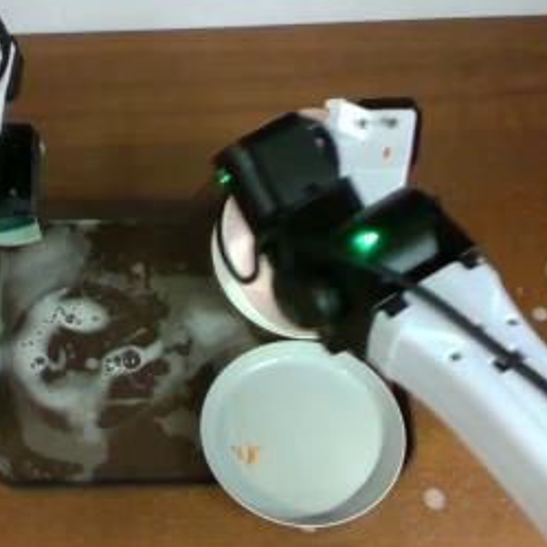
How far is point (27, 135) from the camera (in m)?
0.708
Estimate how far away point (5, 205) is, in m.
0.712
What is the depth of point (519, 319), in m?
0.490
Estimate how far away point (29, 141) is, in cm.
70.8
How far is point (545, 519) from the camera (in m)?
0.473
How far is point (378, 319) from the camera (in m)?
0.509
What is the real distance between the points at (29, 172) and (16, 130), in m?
0.031
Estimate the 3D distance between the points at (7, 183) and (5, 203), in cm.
1.4
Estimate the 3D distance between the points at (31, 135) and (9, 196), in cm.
4.6
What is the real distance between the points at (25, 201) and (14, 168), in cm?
2.5
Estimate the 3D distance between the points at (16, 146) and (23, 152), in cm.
0.7
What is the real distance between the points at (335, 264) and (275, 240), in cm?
8.6
